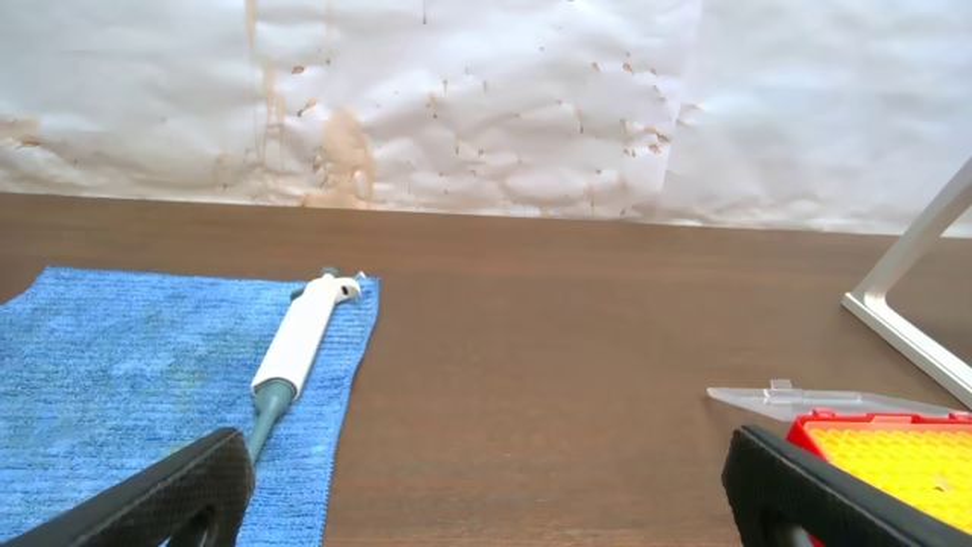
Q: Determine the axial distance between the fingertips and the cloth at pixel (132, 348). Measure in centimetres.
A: 21.1 centimetres or so.
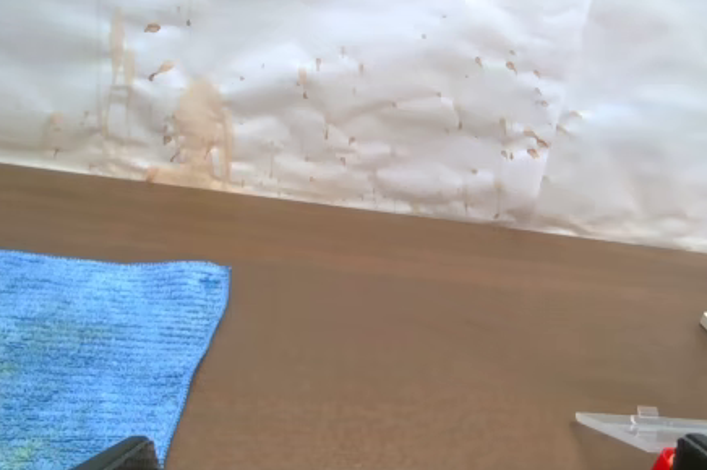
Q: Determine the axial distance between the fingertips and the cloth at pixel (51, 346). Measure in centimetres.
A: 19.4 centimetres or so.
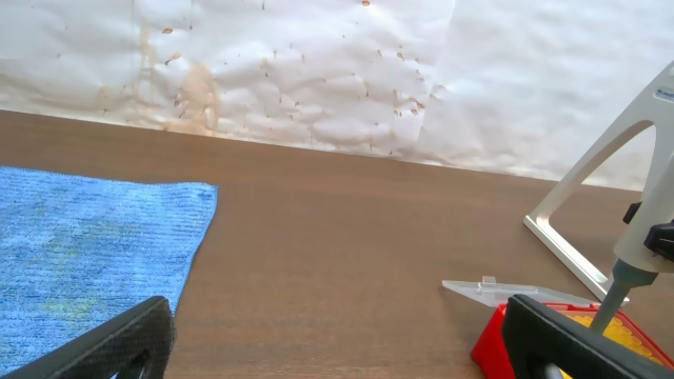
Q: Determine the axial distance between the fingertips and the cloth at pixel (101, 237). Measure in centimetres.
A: 19.4 centimetres or so.
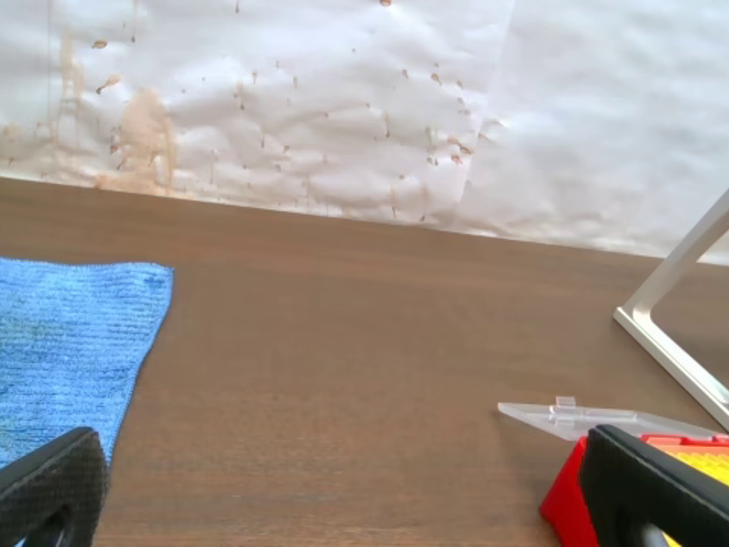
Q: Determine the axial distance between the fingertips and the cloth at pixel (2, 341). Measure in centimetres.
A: 19.5 centimetres or so.
